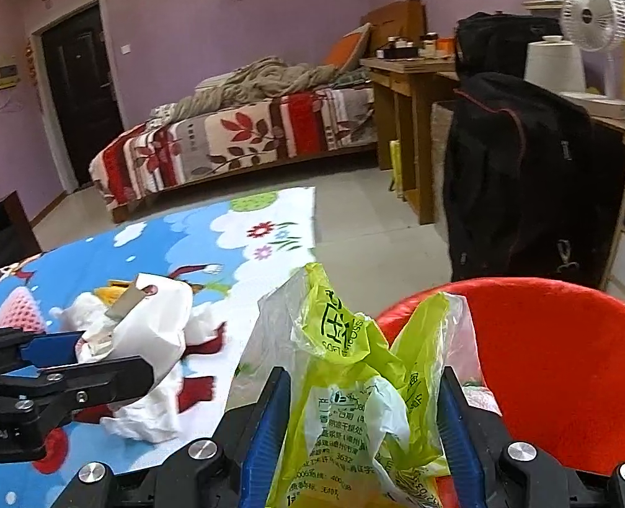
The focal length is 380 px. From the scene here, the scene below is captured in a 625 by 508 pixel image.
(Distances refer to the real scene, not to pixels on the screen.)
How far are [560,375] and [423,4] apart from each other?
2381 millimetres

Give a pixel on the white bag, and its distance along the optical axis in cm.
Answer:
(155,333), 16.1 cm

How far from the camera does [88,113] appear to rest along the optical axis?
3543mm

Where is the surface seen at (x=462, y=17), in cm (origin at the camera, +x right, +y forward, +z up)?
(68.5, 150.8, 118.1)

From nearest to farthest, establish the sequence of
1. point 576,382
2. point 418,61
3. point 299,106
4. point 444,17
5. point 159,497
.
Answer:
point 159,497
point 576,382
point 418,61
point 444,17
point 299,106

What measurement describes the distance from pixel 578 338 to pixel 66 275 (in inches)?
26.47

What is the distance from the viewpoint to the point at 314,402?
4.29 inches

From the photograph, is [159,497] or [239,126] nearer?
[159,497]

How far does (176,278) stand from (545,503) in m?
0.447

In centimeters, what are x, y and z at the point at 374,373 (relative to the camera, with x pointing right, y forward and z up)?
(1.9, 11.3, -3.7)

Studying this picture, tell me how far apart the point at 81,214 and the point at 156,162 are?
1.353m

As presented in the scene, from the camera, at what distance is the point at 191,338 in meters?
0.317

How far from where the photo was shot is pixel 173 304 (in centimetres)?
17.1

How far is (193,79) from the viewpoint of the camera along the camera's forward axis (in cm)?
340.4

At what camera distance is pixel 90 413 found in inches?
10.83

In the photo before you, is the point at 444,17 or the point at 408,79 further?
the point at 444,17

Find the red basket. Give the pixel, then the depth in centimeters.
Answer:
[596,370], 23.3 centimeters

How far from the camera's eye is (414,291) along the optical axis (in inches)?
51.25

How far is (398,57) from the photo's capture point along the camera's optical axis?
1670 mm
